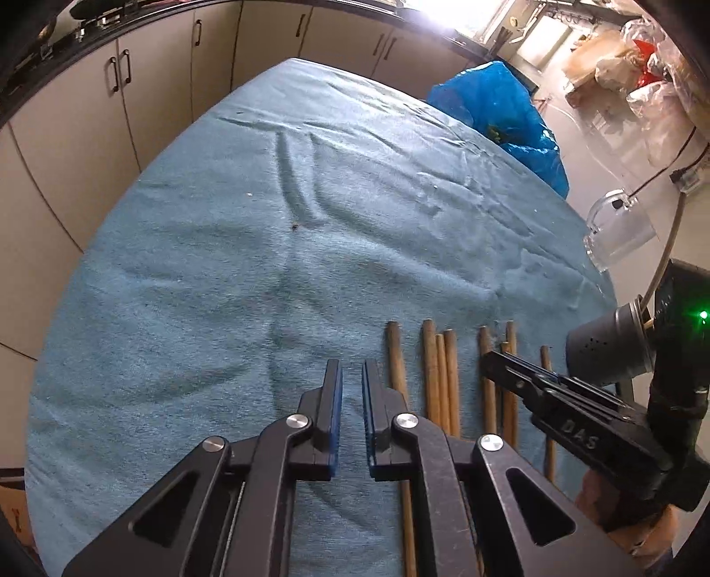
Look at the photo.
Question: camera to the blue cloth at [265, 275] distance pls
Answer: 6.1 inches.

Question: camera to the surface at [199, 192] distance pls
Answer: 6.3 inches.

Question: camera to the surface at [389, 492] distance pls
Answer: 5.0 inches.

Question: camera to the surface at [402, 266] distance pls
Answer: 7.5 inches.

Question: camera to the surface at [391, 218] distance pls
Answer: 8.1 inches.

